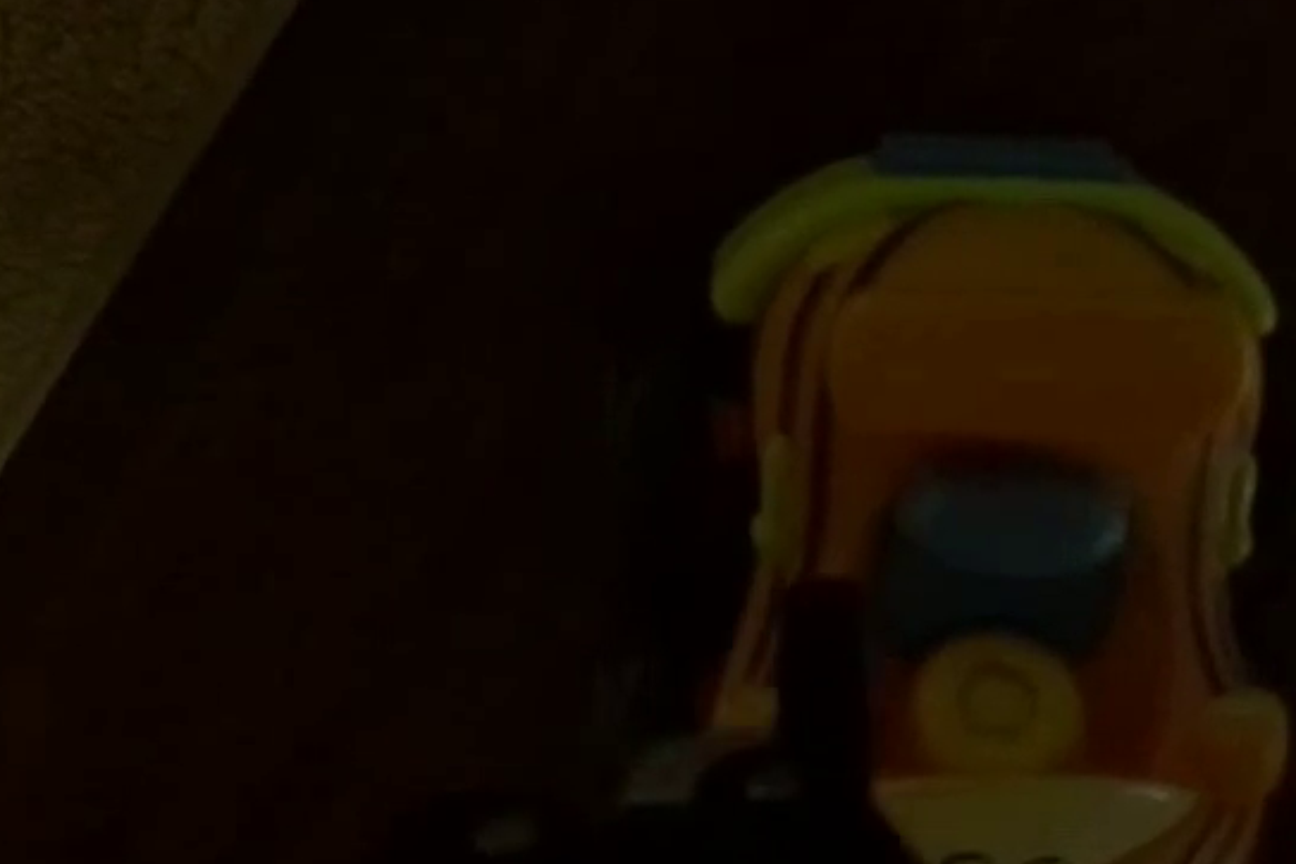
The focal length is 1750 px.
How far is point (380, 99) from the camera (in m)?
0.24
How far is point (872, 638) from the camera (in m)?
0.21
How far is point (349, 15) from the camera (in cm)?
23.7
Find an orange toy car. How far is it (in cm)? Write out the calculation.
Pixel: (1006, 311)
Edges: (752, 566), (1231, 571)
Span in the image = sqrt((1231 - 752)^2 + (571 - 566)^2) = 479 px
Physical span ≈ 5.9 cm
Depth = focal length * physical span / span in the image = 1750 * 5.9 / 479 = 21.6 cm
